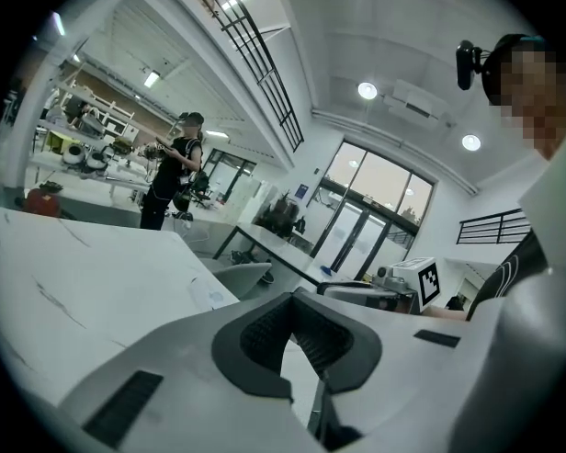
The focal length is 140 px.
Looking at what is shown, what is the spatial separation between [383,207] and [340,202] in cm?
133.5

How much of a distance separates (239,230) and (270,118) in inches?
105.77

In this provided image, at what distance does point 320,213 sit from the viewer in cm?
420.6

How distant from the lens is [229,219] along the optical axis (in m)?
4.421

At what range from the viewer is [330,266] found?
3.932 meters

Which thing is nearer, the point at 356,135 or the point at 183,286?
the point at 183,286

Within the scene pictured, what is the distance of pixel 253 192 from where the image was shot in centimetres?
428.1

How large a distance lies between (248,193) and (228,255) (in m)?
2.720

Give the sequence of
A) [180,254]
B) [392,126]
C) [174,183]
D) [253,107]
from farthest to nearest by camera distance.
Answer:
[392,126] > [253,107] > [174,183] > [180,254]

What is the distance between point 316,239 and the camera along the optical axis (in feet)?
13.642

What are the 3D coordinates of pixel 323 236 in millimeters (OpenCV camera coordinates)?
(1234, 308, 4089)

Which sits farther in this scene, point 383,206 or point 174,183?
point 383,206

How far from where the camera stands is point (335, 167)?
4.145 m

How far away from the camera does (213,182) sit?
514.8 cm

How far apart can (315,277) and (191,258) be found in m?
0.863

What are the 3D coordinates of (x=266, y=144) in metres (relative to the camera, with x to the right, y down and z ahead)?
(-0.440, -2.061, 3.202)

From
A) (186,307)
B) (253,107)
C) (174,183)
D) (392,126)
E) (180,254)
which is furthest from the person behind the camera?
(392,126)

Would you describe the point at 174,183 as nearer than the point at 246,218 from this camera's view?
Yes

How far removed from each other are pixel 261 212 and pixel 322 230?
1.919 meters

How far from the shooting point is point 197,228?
2344 mm

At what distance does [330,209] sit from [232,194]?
323.7cm

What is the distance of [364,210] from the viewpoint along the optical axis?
3.779 metres

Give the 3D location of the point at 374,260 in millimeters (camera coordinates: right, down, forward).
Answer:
(2652, 1000, 3540)
